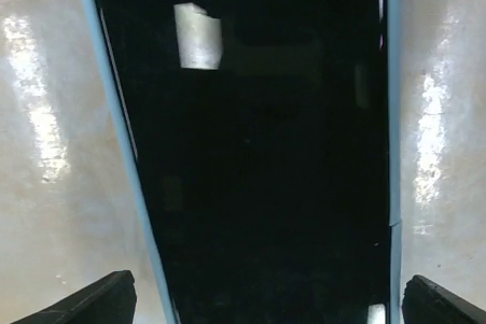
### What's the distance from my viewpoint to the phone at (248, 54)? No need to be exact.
Depth: 12 centimetres.

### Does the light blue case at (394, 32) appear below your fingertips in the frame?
No.

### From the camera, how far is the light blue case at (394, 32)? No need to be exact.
12 centimetres, roughly.

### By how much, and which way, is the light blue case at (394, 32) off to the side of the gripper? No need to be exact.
About 3 centimetres to the right, I think.

